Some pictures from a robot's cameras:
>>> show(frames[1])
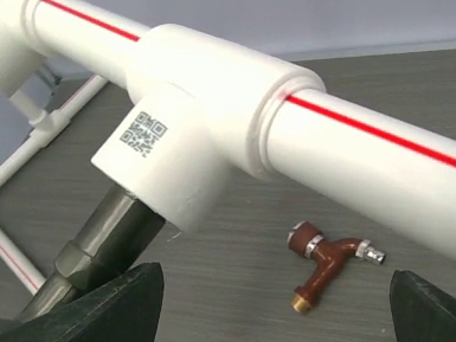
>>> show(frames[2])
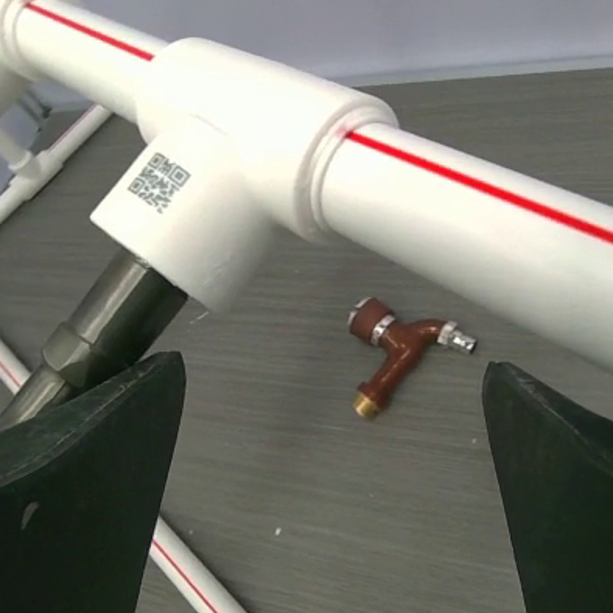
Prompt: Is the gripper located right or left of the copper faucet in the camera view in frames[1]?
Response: left

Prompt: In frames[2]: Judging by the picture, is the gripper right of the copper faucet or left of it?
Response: left

